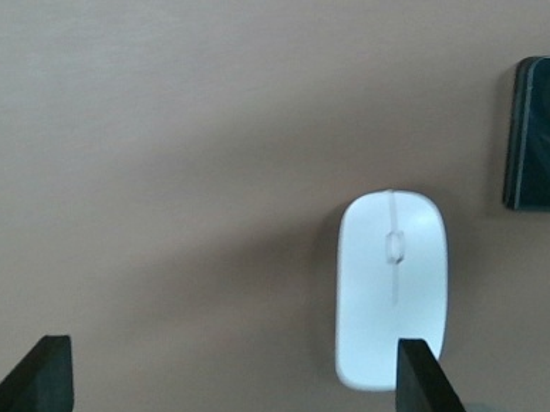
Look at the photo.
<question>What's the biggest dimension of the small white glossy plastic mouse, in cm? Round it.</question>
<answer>11 cm</answer>
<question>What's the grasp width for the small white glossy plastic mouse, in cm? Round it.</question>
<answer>6 cm</answer>
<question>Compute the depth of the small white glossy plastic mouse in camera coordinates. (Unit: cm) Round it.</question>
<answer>29 cm</answer>
